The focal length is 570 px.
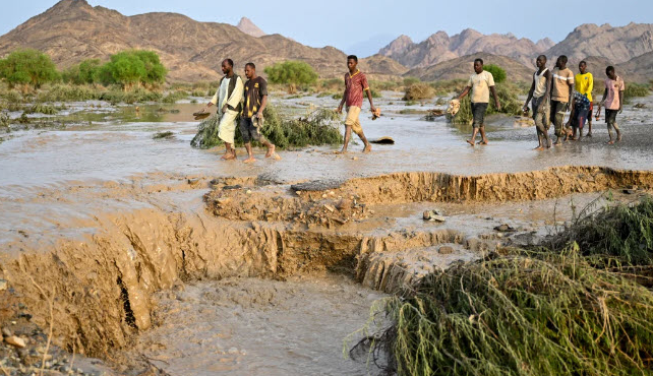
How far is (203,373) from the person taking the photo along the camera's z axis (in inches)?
179

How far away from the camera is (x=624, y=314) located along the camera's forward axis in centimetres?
365

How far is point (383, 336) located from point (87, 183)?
5.19m

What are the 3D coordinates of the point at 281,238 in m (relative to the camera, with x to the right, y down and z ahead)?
(-0.53, 0.59, 6.71)

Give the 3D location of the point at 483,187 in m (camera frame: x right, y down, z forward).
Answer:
(2.26, -0.01, 8.19)

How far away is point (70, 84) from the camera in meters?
50.4

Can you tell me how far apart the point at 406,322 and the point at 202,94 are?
46744 millimetres

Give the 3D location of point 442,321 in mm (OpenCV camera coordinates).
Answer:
(742, 852, 3635)

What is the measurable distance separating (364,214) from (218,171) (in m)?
2.83

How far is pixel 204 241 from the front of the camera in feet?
21.6

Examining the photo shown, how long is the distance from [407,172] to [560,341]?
16.6ft

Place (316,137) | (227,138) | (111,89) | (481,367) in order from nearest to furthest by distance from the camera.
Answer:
(481,367), (227,138), (316,137), (111,89)

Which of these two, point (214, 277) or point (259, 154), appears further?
point (259, 154)

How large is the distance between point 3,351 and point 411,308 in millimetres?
2595

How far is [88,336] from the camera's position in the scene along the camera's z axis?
457 centimetres

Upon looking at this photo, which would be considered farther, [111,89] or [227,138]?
[111,89]

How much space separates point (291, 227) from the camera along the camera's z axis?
6791 millimetres

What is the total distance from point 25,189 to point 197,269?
2.65 meters

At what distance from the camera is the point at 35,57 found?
4485 centimetres

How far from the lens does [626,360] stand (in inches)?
144

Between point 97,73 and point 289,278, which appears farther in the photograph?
point 97,73

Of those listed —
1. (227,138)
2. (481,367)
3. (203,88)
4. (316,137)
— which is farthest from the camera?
(203,88)

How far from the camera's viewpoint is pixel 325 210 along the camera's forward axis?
22.8ft
